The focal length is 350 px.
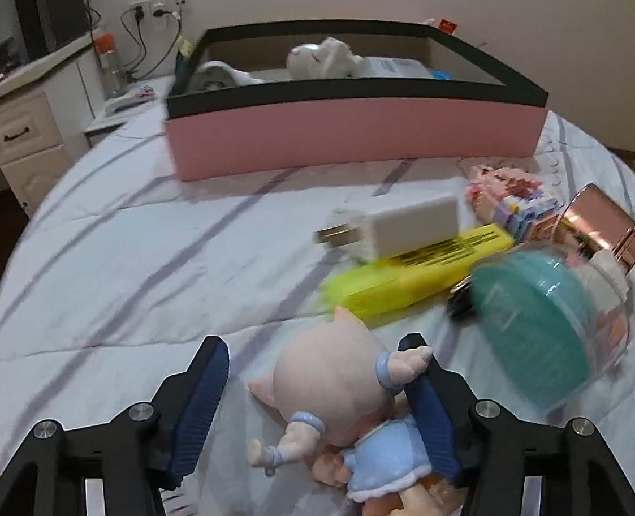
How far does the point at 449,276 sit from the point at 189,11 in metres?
1.35

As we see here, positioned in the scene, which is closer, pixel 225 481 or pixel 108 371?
pixel 225 481

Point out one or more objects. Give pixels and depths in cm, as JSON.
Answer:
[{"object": "blue dress", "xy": [388, 457], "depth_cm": 8.1}, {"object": "white charger", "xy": [401, 224], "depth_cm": 14.3}, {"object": "yellow highlighter", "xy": [424, 271], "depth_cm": 14.5}, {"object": "teal lid", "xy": [536, 327], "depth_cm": 10.3}]

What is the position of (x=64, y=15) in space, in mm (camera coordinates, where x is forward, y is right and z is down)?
(691, -817, -787)

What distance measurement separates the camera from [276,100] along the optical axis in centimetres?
18.5

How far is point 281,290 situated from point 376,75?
7.97 inches

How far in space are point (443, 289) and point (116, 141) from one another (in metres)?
0.27

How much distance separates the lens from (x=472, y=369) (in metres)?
0.12

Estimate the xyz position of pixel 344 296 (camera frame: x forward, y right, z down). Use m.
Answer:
(0.136, 0.011, 0.015)

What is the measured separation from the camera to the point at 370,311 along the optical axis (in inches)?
5.48

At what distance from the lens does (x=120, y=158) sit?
229 mm

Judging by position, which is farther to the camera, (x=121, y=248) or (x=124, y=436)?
(x=121, y=248)

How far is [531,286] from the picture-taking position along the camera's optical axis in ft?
0.34

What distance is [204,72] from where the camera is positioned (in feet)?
0.72

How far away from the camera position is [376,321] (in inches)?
5.53

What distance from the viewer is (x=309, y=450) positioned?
0.08 metres

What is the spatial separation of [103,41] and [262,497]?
54.13 inches

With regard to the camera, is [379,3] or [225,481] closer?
[225,481]
